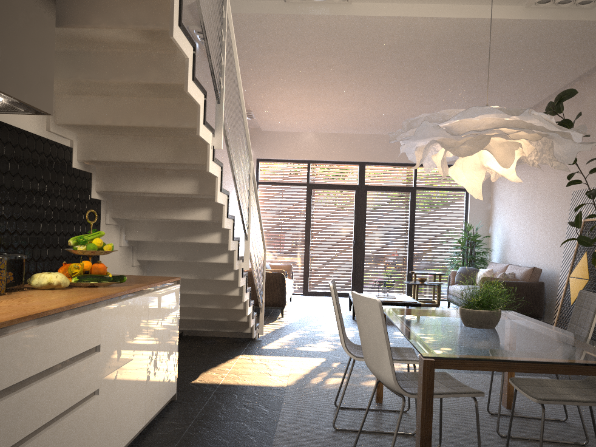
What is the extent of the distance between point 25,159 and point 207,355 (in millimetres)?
2972

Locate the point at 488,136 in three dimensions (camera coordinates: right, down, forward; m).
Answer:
(0.96, -0.44, 2.74)

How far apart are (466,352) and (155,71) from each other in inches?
82.5

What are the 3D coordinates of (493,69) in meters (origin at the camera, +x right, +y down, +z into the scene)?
(2.46, -1.93, 6.86)

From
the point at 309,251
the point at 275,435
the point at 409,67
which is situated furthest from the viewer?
the point at 309,251

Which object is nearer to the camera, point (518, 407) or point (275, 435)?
point (275, 435)

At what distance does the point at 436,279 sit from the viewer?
1150 centimetres

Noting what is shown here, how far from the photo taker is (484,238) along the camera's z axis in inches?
445

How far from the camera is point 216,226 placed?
4.33 meters

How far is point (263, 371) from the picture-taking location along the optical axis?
473cm

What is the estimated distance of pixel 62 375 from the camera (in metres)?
2.10

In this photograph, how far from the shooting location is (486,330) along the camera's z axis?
2997 mm

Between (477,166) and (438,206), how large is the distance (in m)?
8.81

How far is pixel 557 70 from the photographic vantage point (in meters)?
6.81

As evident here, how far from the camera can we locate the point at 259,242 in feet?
18.9

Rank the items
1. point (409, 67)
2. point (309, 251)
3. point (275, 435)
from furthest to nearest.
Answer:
point (309, 251), point (409, 67), point (275, 435)

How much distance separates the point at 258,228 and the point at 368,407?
2977 millimetres

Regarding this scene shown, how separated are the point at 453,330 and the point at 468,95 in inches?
234

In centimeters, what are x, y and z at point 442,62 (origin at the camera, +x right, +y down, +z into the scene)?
(178, -196, 669)

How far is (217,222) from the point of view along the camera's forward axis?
4.32m

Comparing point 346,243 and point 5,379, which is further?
point 346,243

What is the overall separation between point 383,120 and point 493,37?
409 centimetres

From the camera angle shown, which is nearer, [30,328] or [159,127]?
[30,328]
